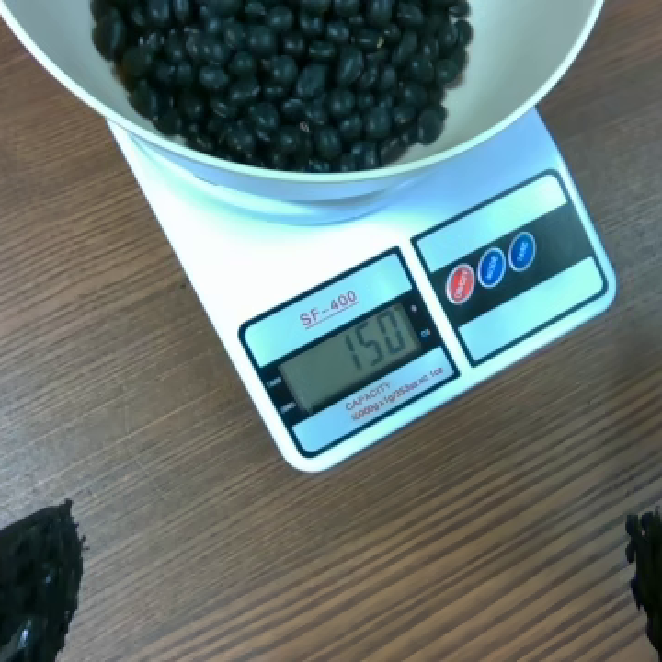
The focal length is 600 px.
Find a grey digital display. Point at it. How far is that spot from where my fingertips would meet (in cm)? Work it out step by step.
Where the fingertips would meet: pixel (365, 543), depth ≈ 9.5 cm
Grey digital display: pixel (376, 346), depth ≈ 22.5 cm
Forward = object depth − fingertip depth = 22.5 − 9.5 = 13.0 cm
Right of the fingertips ≈ 0.3 cm
Down from the fingertips ≈ -2.8 cm
Total distance = √(forward² + right² + down²) = √(13.0² + 0.3² + (-2.8)²) = 13.3 cm
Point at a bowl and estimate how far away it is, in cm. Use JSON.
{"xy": [530, 30], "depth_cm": 18.5}
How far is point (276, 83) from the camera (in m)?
0.190
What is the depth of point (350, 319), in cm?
22.3
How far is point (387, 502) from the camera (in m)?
0.240
